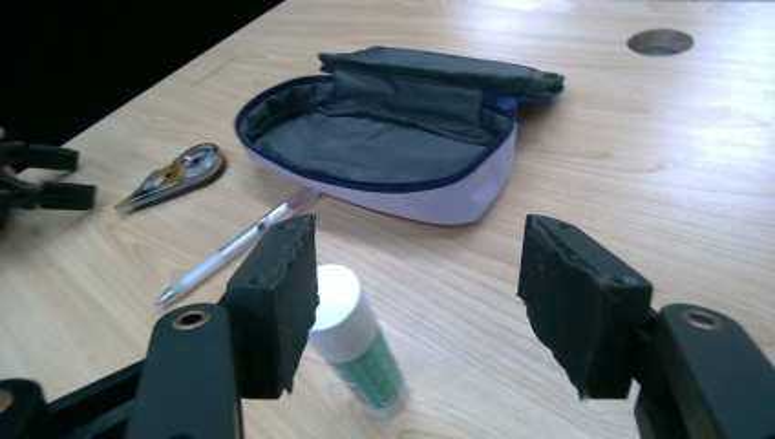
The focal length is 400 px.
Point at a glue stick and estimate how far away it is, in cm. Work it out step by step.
Location: (348, 341)
Edge pixels: (323, 355), (380, 329)
Span in pixels = sqrt((380 - 323)^2 + (355 - 329)^2) = 63 px
True span ≈ 2.2 cm
Distance = focal length * true span / span in pixels = 400 * 2.2 / 63 = 14.0 cm
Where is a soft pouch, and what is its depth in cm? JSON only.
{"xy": [388, 132], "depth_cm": 33.2}
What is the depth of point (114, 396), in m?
0.063
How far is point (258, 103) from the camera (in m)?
0.342
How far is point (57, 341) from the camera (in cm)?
27.4
